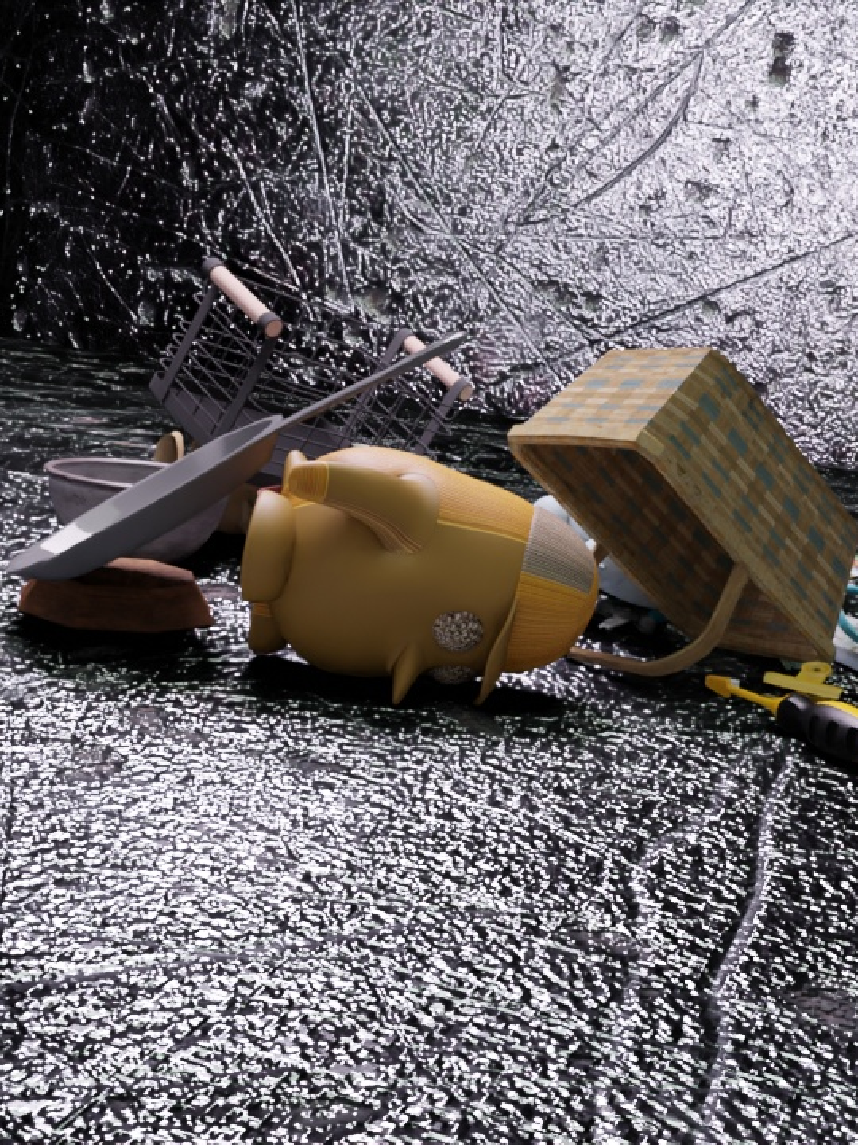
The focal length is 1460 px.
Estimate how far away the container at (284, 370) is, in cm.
125.8
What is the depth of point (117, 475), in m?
1.114
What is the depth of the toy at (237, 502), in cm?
129.5
